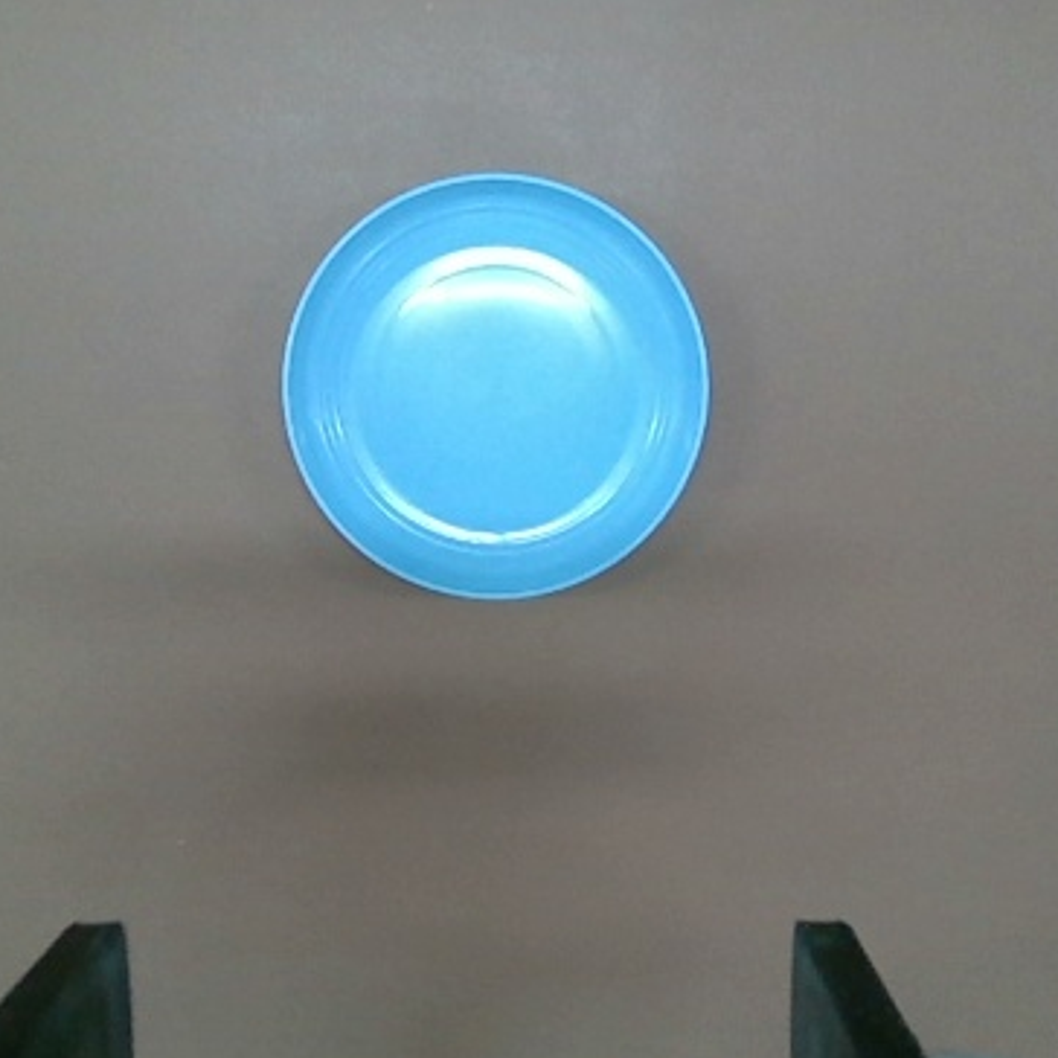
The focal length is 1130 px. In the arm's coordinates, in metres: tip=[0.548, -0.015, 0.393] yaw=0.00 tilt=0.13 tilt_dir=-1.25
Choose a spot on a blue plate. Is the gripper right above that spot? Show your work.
Blue plate: at (501, 382)
Going straight down, the gripper lands at: (481, 482)
Offset right in the image ≈ 0.011 m
Offset up in the image ≈ 0.048 m
Image right, in the arm's axes = (cos(yaw), sin(yaw)) = (cos(0.00), sin(0.00)) = (1.000, 0.000)
Image up, in the arm's axes = (-sin(yaw), cos(yaw)) = (0.000, 1.000)
Move = offset right × image right + offset up × image up = 0.011 × (1.000, 0.000) + 0.048 × (0.000, 1.000) = (0.011, 0.048) m
New position = tip + move = (0.548, -0.015) + (0.011, 0.048) = (0.559, 0.033) m
Distance to move = √(0.011² + 0.048²) = 0.049 m
Lined up (within 0.02 m)? 0.049 ≥ 0.02, so no
